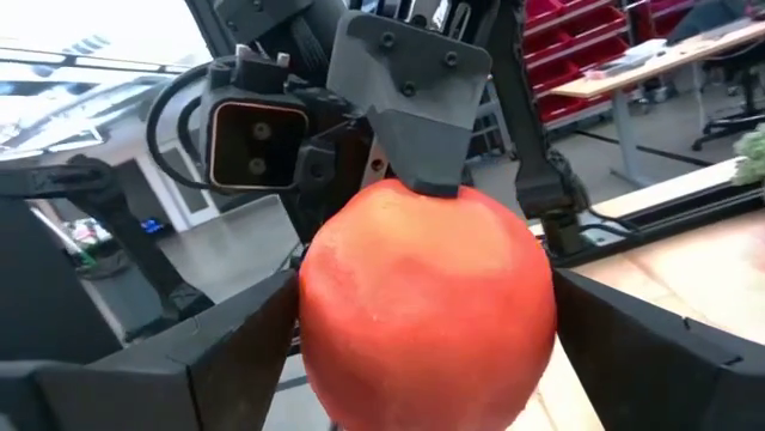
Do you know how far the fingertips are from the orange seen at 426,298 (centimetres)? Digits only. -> 2.5
